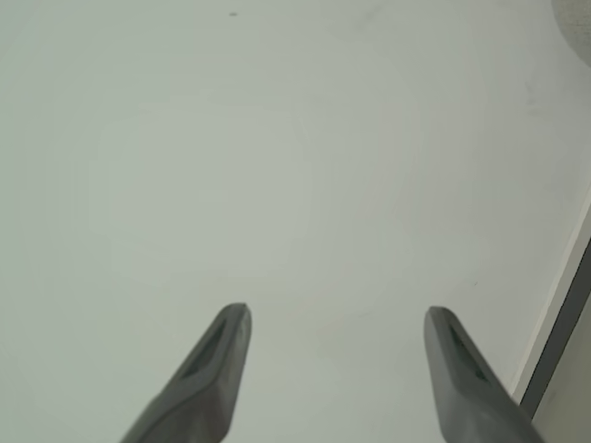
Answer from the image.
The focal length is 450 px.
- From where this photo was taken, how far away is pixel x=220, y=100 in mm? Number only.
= 617
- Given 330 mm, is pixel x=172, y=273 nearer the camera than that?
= No.
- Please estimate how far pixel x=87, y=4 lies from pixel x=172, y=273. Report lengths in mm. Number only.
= 361
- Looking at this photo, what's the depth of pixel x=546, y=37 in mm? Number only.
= 569
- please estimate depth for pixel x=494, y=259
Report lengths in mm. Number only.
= 679
